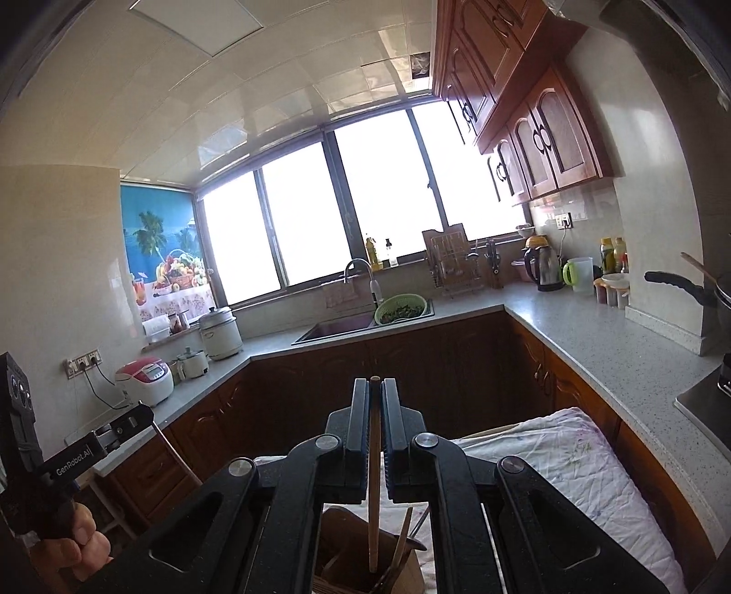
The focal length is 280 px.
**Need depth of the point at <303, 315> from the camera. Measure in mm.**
2053 mm, roughly.

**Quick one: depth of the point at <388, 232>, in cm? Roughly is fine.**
Around 200 cm.

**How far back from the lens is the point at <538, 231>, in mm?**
1696 mm, roughly.

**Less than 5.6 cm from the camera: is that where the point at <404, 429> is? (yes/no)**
no

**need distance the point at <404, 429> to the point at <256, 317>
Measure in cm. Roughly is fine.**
Roughly 228 cm.

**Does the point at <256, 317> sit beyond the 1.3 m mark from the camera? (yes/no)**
yes

